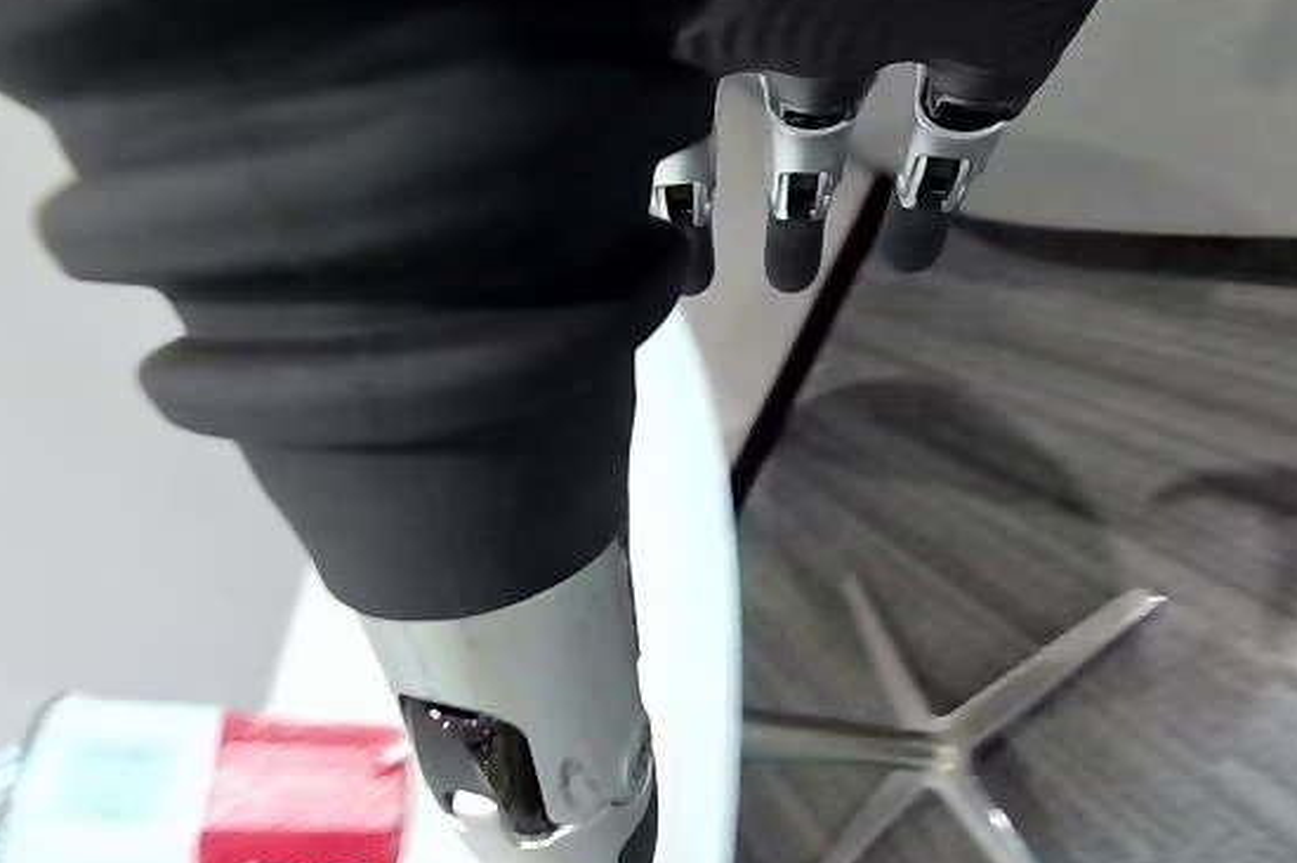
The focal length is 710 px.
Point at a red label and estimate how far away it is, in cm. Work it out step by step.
Location: (298, 852)
Opposite edges: (206, 830), (397, 855)
Size in the image = sqrt((397 - 206)^2 + (855 - 830)^2) = 193 px
Physical size ≈ 4.9 cm
Depth = focal length * physical size / size in the image = 710 * 4.9 / 193 = 18.0 cm
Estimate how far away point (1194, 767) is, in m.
0.531
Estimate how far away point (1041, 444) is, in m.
0.698
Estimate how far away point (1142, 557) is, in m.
0.600
